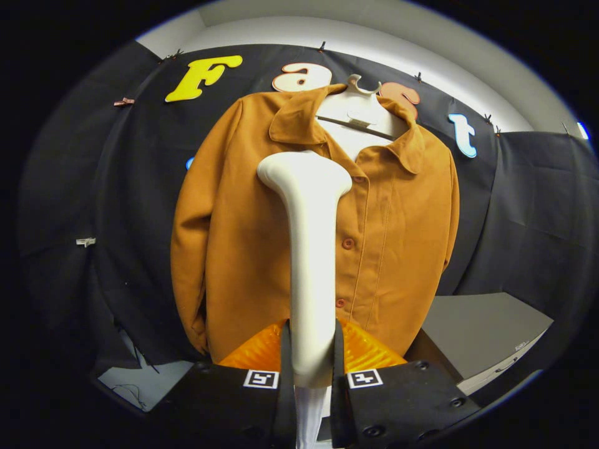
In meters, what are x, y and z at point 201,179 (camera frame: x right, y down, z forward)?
(-0.128, -0.068, 0.239)

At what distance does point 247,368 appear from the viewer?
7.2 centimetres

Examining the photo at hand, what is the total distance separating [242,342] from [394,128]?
1.489 feet

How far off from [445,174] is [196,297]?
0.450 meters

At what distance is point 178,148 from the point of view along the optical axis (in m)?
0.573

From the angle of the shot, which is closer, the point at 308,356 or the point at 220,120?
the point at 308,356

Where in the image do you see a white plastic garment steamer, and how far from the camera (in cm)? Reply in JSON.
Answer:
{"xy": [307, 249], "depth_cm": 12.4}

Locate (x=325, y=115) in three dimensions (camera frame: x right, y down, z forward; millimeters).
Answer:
(35, -187, 261)

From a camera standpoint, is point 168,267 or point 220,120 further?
point 168,267

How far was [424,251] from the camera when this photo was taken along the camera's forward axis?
26.3 cm

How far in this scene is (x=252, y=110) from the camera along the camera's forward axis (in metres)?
0.248

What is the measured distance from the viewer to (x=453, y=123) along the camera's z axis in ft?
2.067

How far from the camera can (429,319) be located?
0.961ft

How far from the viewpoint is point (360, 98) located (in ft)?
0.881

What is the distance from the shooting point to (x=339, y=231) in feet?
0.846

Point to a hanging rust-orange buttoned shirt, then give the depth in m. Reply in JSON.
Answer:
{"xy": [397, 237], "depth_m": 0.262}

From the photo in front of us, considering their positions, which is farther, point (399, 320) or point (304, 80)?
point (304, 80)

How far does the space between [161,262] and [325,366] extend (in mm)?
739

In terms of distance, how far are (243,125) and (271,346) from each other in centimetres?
28.3
